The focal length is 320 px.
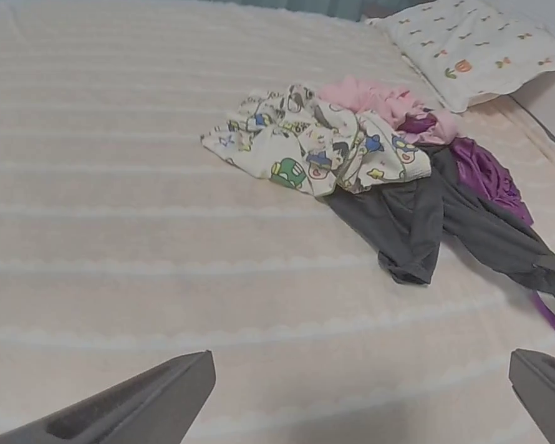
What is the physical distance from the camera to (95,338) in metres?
0.284

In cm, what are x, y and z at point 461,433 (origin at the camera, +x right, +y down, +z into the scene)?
(16.1, 20.8, 24.4)

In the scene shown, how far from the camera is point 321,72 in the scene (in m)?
0.721

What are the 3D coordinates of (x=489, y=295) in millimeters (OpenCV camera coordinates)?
(266, 101, 352)

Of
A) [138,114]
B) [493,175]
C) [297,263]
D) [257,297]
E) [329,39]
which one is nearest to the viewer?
[257,297]

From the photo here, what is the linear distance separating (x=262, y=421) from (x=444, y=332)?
21.2 centimetres

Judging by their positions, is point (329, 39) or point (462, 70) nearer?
point (462, 70)

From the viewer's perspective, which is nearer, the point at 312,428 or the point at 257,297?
the point at 312,428

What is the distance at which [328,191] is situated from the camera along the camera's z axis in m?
0.403

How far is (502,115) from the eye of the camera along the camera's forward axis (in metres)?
0.742

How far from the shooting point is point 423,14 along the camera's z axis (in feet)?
3.180

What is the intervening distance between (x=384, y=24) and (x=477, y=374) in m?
1.216

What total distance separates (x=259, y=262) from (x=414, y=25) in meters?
1.059

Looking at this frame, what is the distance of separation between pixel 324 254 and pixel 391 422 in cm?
19.2

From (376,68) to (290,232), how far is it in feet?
2.131

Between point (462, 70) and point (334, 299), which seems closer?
point (334, 299)

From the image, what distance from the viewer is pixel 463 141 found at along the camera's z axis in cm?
43.6

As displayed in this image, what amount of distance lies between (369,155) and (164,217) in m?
0.257

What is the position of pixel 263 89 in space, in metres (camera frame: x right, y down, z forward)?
(-0.035, -0.260, 0.618)

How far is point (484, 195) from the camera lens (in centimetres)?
44.5

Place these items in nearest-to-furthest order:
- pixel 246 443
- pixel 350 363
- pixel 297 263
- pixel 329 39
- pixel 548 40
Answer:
pixel 246 443
pixel 350 363
pixel 297 263
pixel 548 40
pixel 329 39

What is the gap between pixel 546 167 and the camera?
23.24 inches

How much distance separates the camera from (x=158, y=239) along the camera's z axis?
36.2cm
